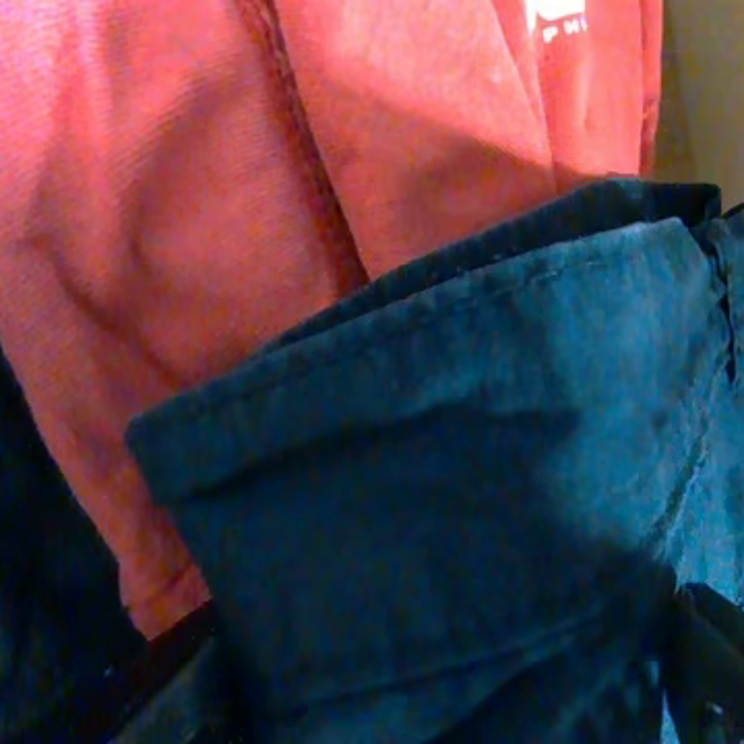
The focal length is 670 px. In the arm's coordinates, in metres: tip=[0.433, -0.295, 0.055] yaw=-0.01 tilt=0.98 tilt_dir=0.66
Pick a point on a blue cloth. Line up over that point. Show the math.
Blue cloth: at (484, 461)
Going straight down, the gripper lands at: (466, 616)
Error right in the image ≈ -0.010 m (measured in the arm's xy plane; from this camera angle, the point appears right of the landing spot)
Error up in the image ≈ 0.022 m
Image right, in the arm's axes = (cos(yaw), sin(yaw)) = (cos(-0.01), sin(-0.01)) = (1.000, -0.010)
Image up, in the arm's axes = (-sin(yaw), cos(yaw)) = (0.010, 1.000)
Move = error right · image right + error up · image up = -0.010 · (1.000, -0.010) + 0.022 · (0.010, 1.000) = (-0.010, 0.022) m
Goal = tip + move = (0.433, -0.295) + (-0.010, 0.022) = (0.423, -0.273) m
Length of the move = √((-0.010)² + 0.022²) = 0.024 m
Already lined up (within 0.02 m)? 0.024 ≥ 0.02, so no
